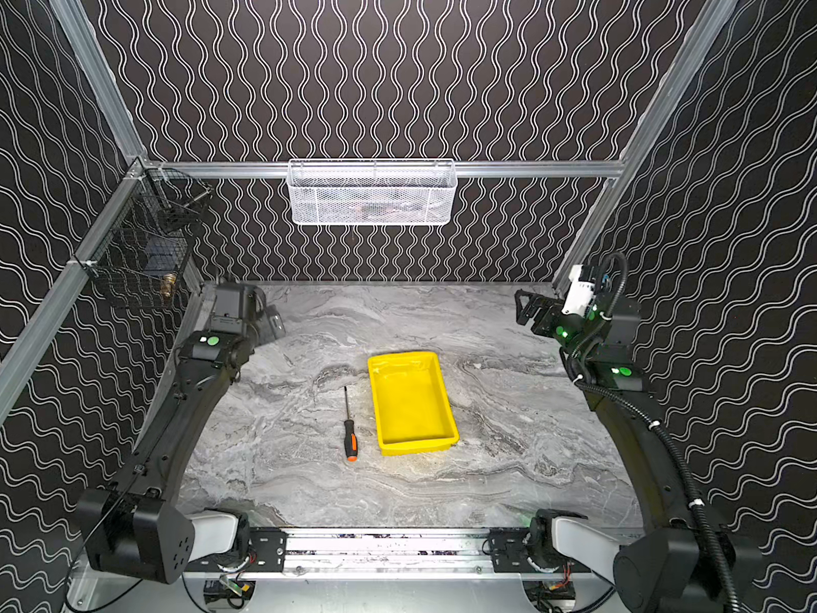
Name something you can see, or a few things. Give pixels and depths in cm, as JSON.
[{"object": "white wire mesh basket", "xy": [384, 192], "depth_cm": 61.6}, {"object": "black wire basket", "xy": [141, 257], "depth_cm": 95.8}]
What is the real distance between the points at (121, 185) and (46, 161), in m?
0.217
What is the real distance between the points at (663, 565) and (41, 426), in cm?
90.2
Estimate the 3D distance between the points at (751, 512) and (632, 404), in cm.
37.3
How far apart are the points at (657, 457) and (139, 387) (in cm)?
104.3
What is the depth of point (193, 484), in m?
0.843
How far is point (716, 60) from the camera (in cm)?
72.6
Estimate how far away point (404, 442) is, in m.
0.841
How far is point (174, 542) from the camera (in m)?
0.425
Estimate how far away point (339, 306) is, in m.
1.187
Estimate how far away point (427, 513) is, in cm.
80.8
